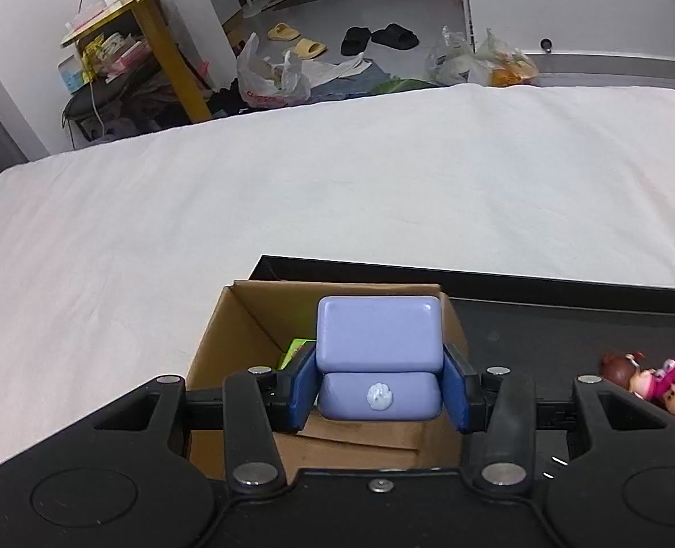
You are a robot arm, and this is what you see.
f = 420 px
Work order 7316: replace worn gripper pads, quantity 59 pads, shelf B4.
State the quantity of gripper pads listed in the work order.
59 pads
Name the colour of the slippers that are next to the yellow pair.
Black
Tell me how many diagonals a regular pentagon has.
A regular pentagon has five diagonals.
Which is the more faraway one, pixel [299, 28] or pixel [289, 424]?
My answer is pixel [299, 28].
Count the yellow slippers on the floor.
There are two yellow slippers.
Check whether the distance from the camera to the white bedspread at pixel [311, 194] exceeds 30 cm.
Yes.
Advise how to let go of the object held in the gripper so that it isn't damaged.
Lower it gently until it is supported, then open the jaws slowly.
Need depth of pixel [133, 46] from the camera. I need it in centimetres.
Roughly 128.9 cm.
Which one's further back, the lilac block at pixel [378, 341] or pixel [179, 108]?
Pixel [179, 108] is the farther one.
